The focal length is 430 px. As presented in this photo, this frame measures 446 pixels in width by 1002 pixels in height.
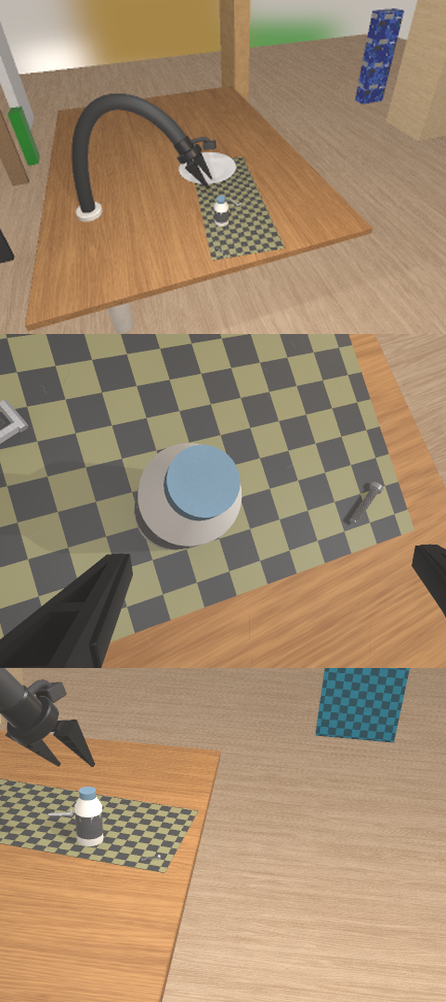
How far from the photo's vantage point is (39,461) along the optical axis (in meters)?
0.26

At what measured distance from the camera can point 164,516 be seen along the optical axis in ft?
0.63

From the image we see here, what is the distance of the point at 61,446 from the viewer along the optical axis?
10.49 inches

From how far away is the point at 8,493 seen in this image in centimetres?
25.6

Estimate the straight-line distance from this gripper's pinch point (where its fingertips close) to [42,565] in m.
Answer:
0.19

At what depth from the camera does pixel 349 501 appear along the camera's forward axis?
0.30 metres

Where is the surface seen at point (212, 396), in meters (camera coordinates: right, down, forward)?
(-0.007, -0.070, 0.293)

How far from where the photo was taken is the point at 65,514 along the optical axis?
0.858ft

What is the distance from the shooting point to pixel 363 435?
316 mm

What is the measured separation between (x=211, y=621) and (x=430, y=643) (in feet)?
0.54

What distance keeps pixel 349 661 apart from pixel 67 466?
223 mm

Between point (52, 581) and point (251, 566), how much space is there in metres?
0.12

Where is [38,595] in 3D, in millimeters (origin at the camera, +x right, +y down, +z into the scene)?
(-104, 53, 252)

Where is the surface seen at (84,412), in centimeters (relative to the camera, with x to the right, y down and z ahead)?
(-8.5, -5.5, 27.2)

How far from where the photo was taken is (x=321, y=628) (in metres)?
0.29

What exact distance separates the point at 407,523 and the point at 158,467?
206 millimetres

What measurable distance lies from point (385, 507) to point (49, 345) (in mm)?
250

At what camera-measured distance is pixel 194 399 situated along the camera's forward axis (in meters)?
0.29

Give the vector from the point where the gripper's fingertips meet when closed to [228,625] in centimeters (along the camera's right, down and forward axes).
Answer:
(-0.9, 6.4, 16.4)

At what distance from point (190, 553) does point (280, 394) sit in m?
0.13

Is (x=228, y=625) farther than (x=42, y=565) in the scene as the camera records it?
Yes
